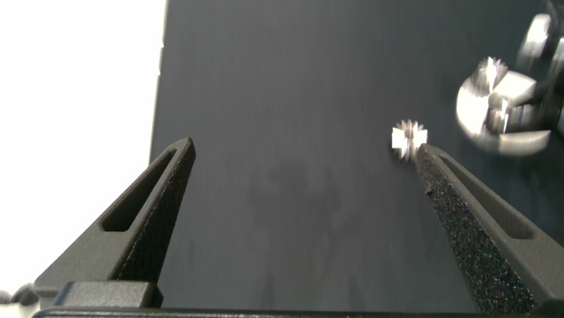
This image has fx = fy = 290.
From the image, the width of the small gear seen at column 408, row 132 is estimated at 4.6 centimeters.
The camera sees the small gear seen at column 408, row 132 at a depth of 41.7 centimeters.
